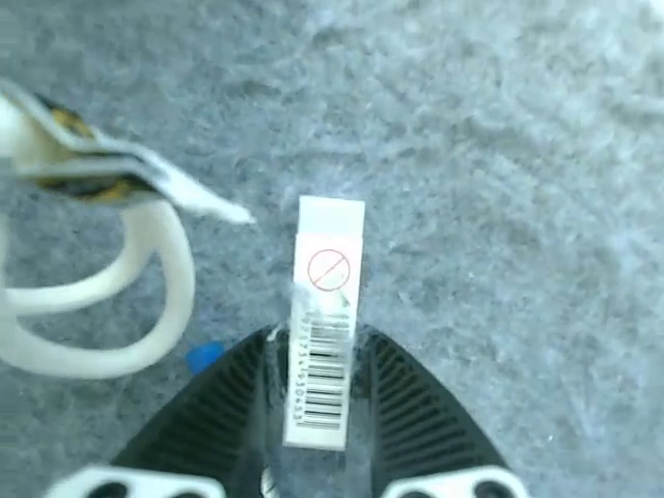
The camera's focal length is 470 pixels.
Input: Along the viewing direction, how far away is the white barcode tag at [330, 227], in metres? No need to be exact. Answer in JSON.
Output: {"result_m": 0.12}
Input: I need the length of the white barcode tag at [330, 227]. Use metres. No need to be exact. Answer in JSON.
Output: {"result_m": 0.07}
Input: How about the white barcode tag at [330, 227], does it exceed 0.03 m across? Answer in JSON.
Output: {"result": false}
